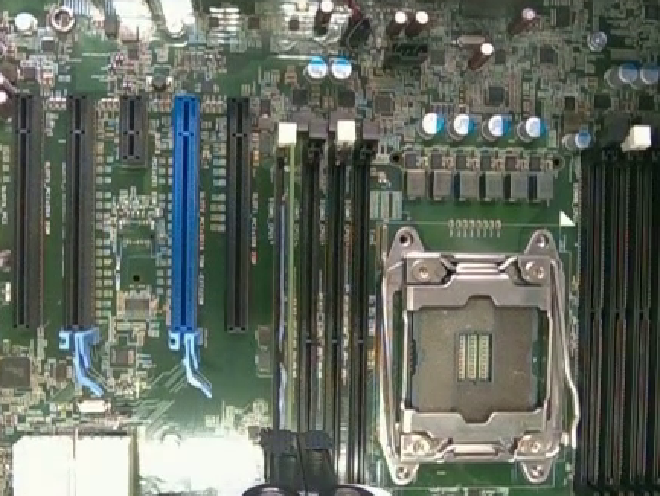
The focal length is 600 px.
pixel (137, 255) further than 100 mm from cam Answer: yes
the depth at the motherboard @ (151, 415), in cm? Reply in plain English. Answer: The z-distance from the camera to the motherboard @ (151, 415) is 23.2 cm.
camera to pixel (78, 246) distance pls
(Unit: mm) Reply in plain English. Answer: Pixel (78, 246) sits 224 mm from the camera.
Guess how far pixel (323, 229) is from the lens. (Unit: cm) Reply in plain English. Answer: Relative to the camera, pixel (323, 229) sits at a depth of 24.1 cm.
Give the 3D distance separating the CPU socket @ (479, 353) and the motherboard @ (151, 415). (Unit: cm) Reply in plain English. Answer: The distance from the CPU socket @ (479, 353) to the motherboard @ (151, 415) is 13.4 cm.
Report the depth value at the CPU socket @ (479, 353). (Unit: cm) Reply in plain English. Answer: From the lens, the CPU socket @ (479, 353) is about 24.8 cm away.
